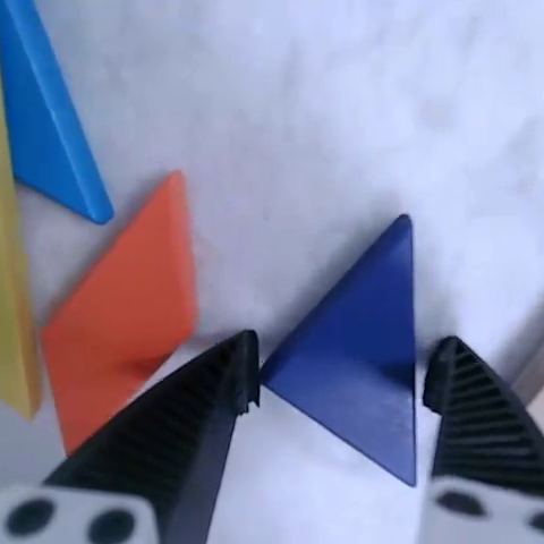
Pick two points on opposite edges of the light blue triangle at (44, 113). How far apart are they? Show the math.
Actual size ≈ 1.2 cm
Edges: (8, 127), (71, 103)
Size in pixels = √((71 − 8)² + (127 − 103)²) = 67 px
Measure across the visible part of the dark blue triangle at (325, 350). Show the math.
Actual size ≈ 3.0 cm
Edges: (275, 350), (414, 350)
Size in pixels = 414 − 275 = 139 px
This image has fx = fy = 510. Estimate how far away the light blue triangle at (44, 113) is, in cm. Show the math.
Depth = focal length × actual size / size in pixels = 510 × 1.2 / 67 = 9.1 cm
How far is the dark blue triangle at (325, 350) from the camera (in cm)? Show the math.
Depth = focal length × actual size / size in pixels = 510 × 3.0 / 139 = 11.0 cm
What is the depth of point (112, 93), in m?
0.098
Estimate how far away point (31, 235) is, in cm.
11.1
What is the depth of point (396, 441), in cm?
11.7
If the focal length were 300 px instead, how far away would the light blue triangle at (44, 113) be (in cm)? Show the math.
Depth = focal length × actual size / size in pixels = 300 × 1.2 / 67 = 5.4 cm
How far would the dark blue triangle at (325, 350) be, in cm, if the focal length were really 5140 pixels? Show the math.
Depth = focal length × actual size / size in pixels = 5140 × 3.0 / 139 = 110.9 cm
